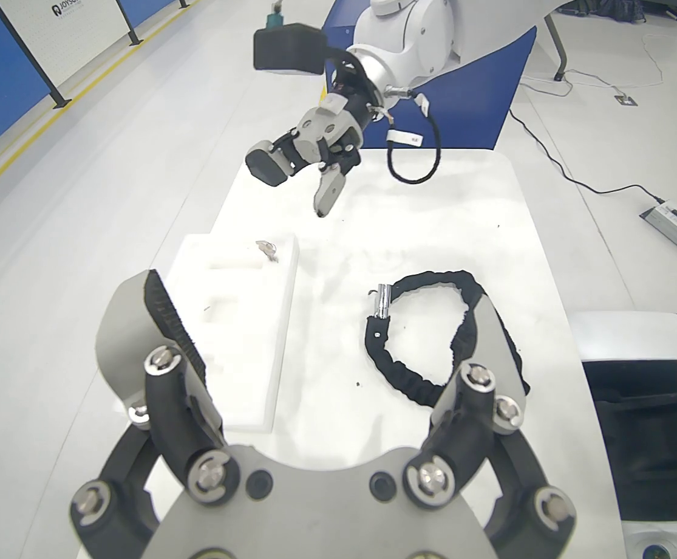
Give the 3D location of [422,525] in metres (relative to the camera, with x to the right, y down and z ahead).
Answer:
(0.016, 0.046, 0.053)

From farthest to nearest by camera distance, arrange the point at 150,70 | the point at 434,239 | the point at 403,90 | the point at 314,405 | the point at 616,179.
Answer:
the point at 150,70, the point at 616,179, the point at 434,239, the point at 314,405, the point at 403,90

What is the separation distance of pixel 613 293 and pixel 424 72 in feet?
4.158

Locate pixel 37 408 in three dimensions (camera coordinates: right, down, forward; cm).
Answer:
(-118.3, 50.8, 99.9)

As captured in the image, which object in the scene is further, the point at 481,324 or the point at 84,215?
the point at 84,215

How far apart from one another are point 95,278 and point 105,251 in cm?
16.4

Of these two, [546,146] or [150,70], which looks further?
[150,70]

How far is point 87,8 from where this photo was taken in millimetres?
2470

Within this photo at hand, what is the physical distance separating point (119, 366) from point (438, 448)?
0.089m

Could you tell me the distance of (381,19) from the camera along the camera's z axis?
12.31 inches

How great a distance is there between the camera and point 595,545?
27.1cm

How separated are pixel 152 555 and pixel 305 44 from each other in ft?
0.963

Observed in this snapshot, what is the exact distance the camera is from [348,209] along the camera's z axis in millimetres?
573

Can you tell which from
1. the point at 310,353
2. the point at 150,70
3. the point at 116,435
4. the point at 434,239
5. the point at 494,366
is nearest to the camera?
the point at 494,366

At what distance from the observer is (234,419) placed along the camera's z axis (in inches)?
13.07

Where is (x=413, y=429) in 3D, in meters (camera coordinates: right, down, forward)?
(0.091, 0.181, 0.349)

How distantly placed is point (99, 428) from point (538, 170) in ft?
7.433

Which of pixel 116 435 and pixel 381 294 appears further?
pixel 116 435

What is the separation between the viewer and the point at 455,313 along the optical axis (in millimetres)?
434

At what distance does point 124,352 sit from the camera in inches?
3.08

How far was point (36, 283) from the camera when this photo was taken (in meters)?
1.331

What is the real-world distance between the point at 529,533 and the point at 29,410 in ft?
5.378

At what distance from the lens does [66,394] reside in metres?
1.027
